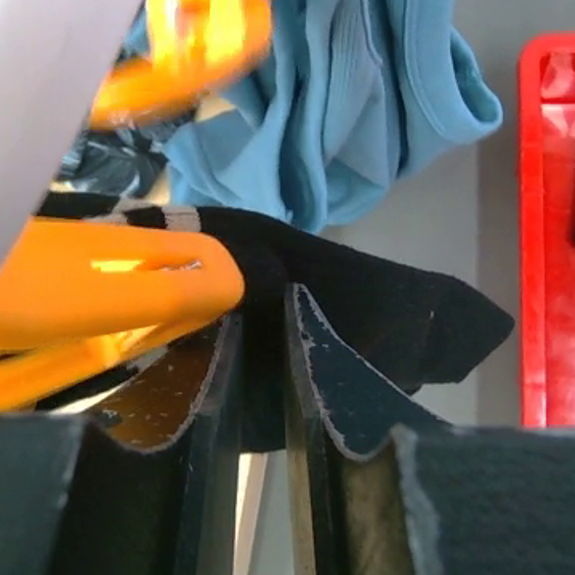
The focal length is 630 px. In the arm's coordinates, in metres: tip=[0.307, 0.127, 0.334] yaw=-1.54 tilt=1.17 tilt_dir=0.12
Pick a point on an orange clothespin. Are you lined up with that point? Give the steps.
Orange clothespin: pixel (85, 295)
Going straight down, the gripper lands at: (264, 297)
Gap right in the picture ≈ -0.012 m
Gap up in the picture ≈ -0.010 m
Picture right, in the arm's axes = (cos(yaw), sin(yaw)) = (cos(-1.54), sin(-1.54)) = (0.031, -1.000)
Picture up, in the arm's axes = (-sin(yaw), cos(yaw)) = (1.000, 0.031)
Move = gap right * picture right + gap up * picture up = -0.012 * (0.031, -1.000) + (-0.010) * (1.000, 0.031) = (-0.010, 0.012) m
Goal = tip + move = (0.307, 0.127) + (-0.010, 0.012) = (0.297, 0.139) m
Distance to move = sqrt((-0.010)^2 + 0.012^2) = 0.016 m
Lined up (within 0.02 m)? 0.016 < 0.02, so yes
